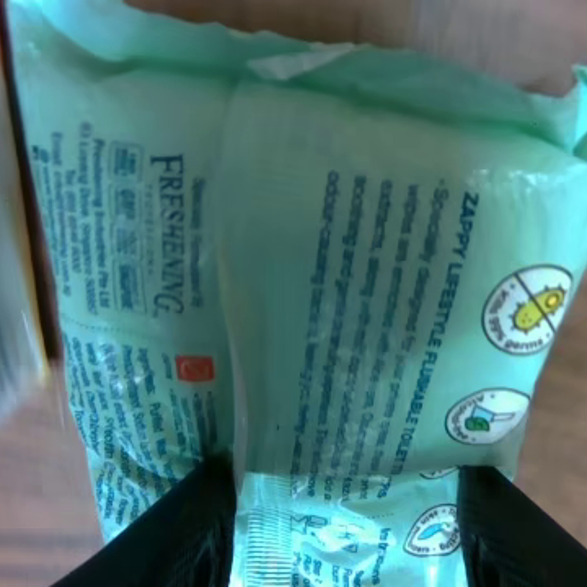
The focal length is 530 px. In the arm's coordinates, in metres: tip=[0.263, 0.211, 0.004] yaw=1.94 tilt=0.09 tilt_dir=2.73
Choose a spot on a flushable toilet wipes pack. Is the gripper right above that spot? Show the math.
Flushable toilet wipes pack: at (325, 204)
Where the gripper would land: (349, 485)
Error right in the picture ≈ -0.004 m
Error up in the picture ≈ 0.052 m
Picture right, in the arm's axes = (cos(yaw), sin(yaw)) = (cos(1.94), sin(1.94)) = (-0.361, 0.933)
Picture up, in the arm's axes = (-sin(yaw), cos(yaw)) = (-0.933, -0.361)
Move = error right × picture right + error up × picture up = -0.004 × (-0.361, 0.933) + 0.052 × (-0.933, -0.361) = (-0.047, -0.023) m
Target = tip + move = (0.263, 0.211) + (-0.047, -0.023) = (0.216, 0.188) m
Length of the move = √((-0.047)² + (-0.023)²) = 0.052 m
Lined up (within 0.02 m)? 0.052 ≥ 0.02, so no
